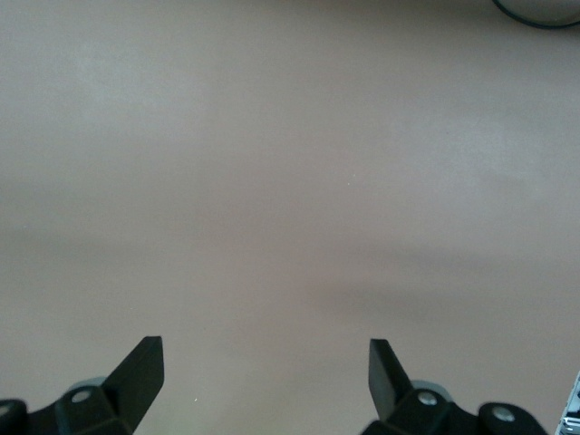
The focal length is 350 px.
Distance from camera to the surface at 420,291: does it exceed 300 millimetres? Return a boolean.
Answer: True
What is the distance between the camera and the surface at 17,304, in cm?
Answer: Looks like 58.1 centimetres.
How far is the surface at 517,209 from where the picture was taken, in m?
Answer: Depth: 0.588 metres.
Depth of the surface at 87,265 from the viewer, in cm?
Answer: The surface at 87,265 sits about 57.5 centimetres away.
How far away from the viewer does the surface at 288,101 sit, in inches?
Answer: Its depth is about 21.4 inches.
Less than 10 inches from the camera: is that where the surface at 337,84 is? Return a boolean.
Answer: False
